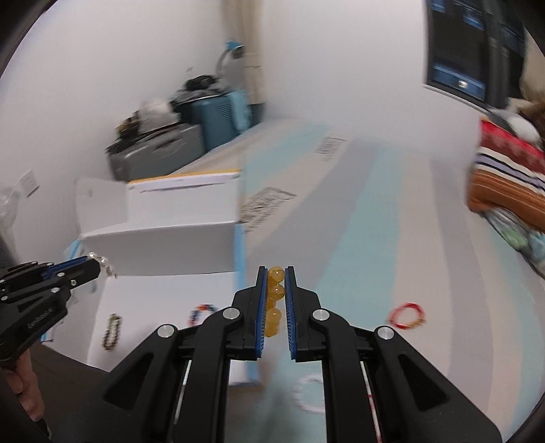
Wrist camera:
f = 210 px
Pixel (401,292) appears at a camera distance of 348 millimeters.
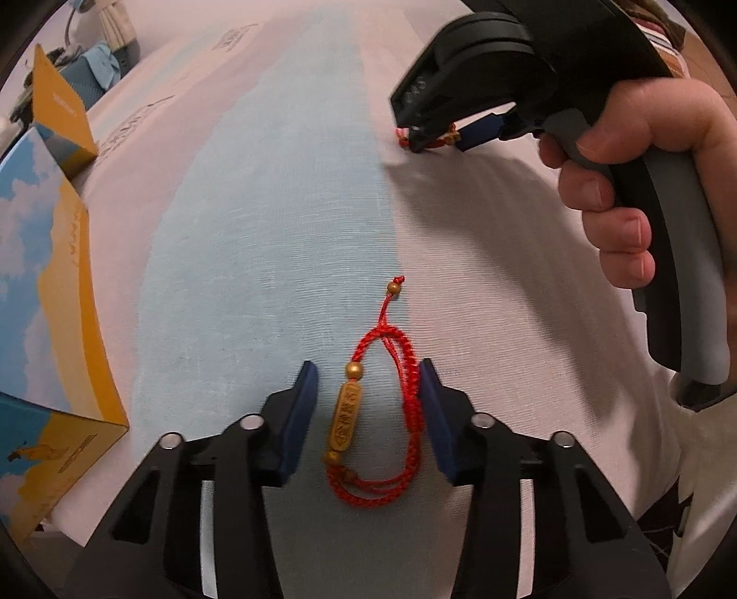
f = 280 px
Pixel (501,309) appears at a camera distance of 130 millimeters.
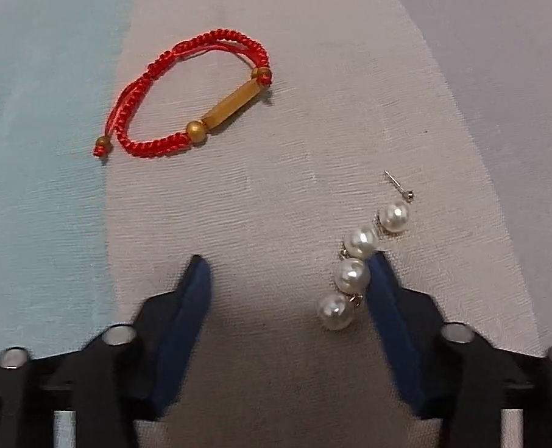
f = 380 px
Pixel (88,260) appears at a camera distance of 122 millimeters.
